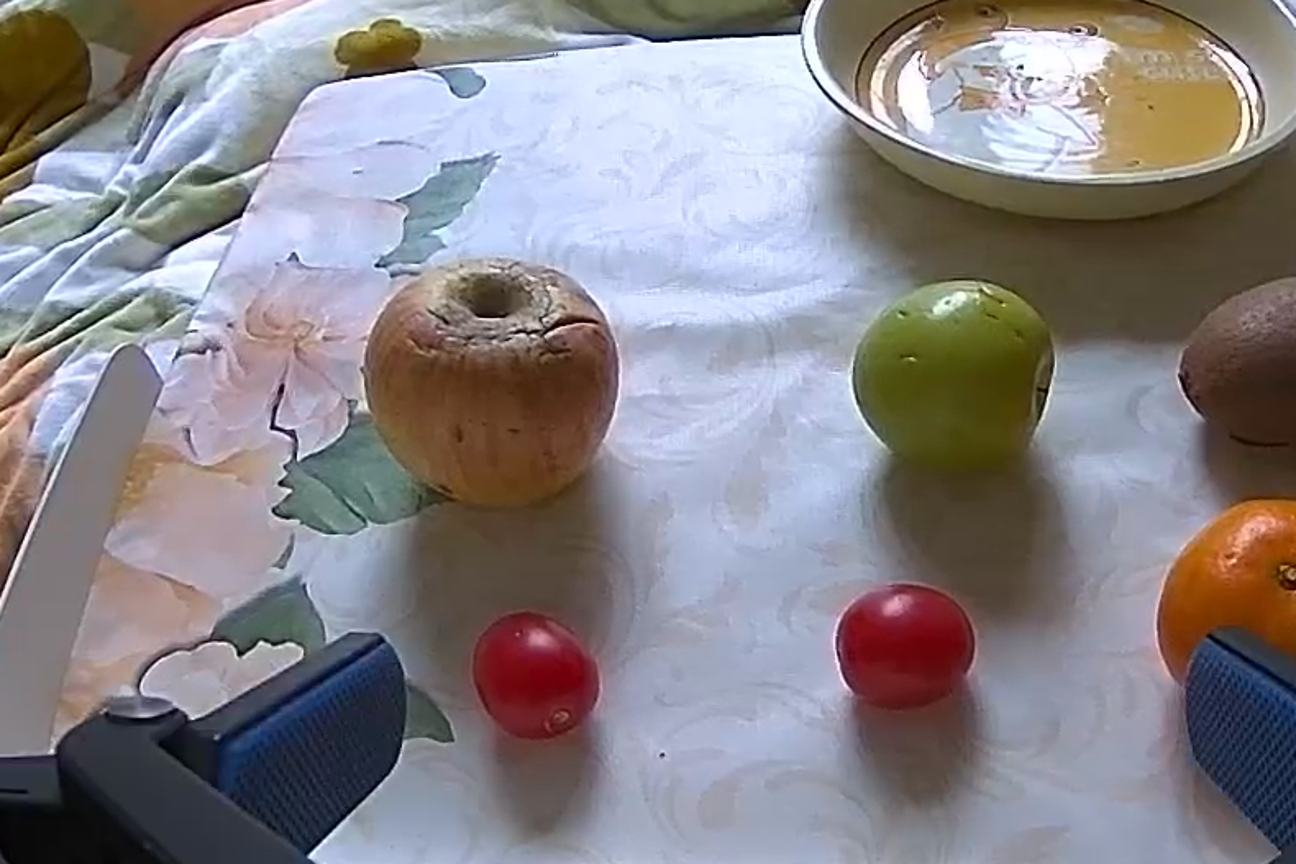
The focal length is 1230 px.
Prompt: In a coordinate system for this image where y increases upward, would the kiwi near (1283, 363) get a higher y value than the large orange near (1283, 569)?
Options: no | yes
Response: yes

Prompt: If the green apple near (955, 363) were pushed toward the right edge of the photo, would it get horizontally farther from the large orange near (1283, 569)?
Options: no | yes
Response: no

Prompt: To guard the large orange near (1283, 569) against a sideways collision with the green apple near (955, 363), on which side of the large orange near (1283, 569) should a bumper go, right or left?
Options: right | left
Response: left

